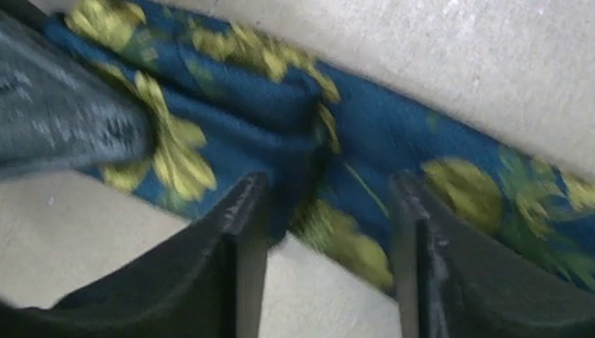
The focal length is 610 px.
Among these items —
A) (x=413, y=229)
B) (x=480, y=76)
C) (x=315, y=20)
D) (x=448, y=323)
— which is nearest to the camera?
(x=448, y=323)

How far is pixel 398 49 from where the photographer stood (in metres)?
0.154

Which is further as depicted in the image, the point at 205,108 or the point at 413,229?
the point at 205,108

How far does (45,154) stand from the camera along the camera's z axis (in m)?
0.156

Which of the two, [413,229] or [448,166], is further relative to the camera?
[448,166]

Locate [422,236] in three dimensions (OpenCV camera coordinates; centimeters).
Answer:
(2.4, 1.3, 11.5)

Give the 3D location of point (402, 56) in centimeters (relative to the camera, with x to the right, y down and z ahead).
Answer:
(2.7, -2.9, 15.3)

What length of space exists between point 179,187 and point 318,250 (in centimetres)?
4.1

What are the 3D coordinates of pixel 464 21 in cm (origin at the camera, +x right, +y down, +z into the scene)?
(4.0, -3.6, 14.3)

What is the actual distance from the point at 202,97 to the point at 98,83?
2.5 cm

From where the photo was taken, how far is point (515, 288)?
0.253ft

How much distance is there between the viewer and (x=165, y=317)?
0.077 metres

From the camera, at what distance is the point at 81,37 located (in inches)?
6.08

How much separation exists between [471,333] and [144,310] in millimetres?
42

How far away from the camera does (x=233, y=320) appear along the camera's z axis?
0.398 feet

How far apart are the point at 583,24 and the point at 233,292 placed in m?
0.094

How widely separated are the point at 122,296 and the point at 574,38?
0.354ft

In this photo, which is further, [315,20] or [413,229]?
[315,20]

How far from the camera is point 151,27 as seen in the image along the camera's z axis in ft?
0.506

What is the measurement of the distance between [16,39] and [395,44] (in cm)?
9.2

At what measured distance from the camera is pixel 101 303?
0.242 feet

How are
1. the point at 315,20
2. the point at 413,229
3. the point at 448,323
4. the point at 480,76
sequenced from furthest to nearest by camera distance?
the point at 315,20 → the point at 480,76 → the point at 413,229 → the point at 448,323

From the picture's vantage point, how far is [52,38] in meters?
0.157
